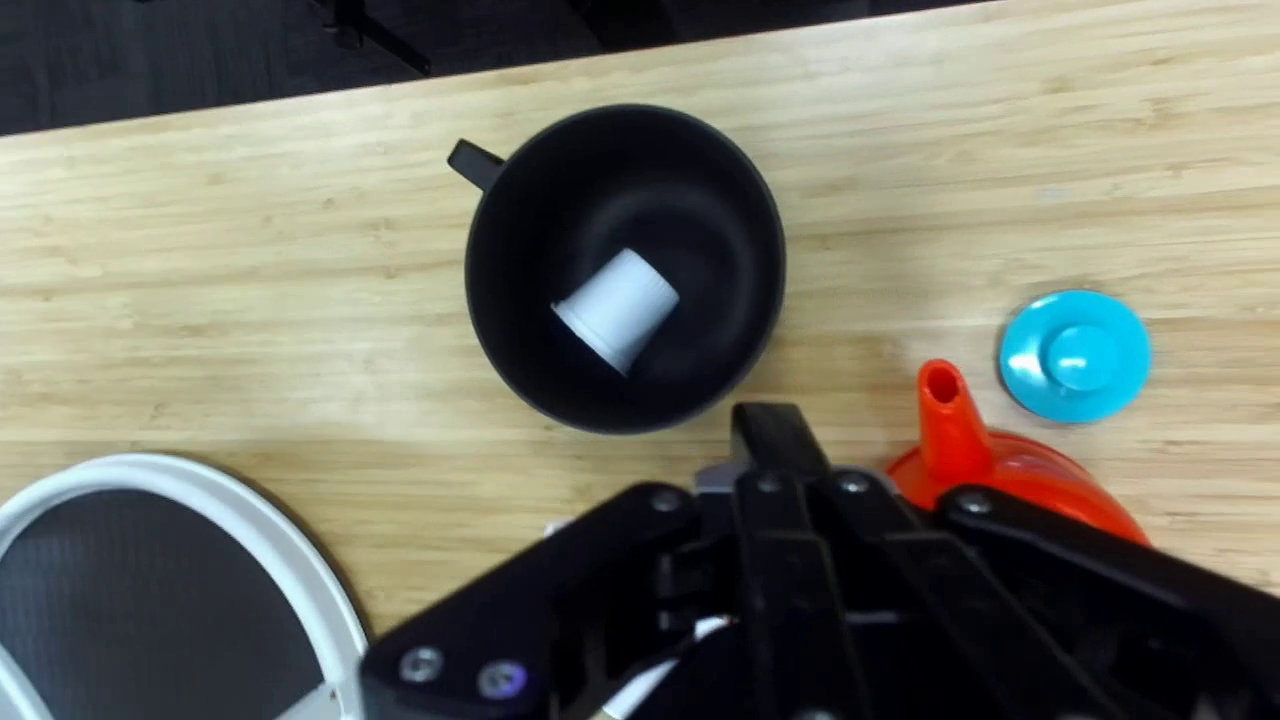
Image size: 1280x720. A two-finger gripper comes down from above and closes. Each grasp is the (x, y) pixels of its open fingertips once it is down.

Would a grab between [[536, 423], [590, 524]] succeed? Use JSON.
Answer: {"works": false, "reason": "finger_hits_object"}

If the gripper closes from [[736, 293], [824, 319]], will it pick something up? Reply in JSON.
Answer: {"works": true}

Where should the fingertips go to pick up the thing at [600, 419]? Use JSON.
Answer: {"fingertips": [[640, 360], [701, 463]]}

